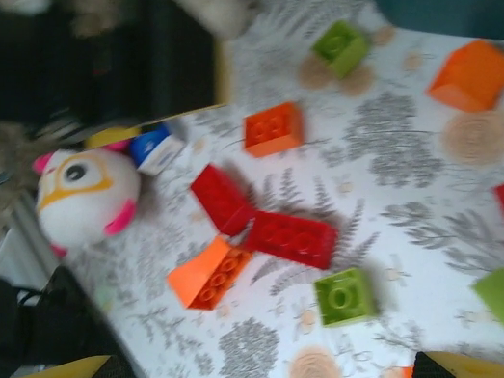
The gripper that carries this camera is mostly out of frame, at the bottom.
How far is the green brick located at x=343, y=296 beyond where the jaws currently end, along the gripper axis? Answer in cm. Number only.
13.3

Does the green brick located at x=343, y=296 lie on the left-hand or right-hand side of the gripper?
right

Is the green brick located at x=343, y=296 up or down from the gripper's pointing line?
down

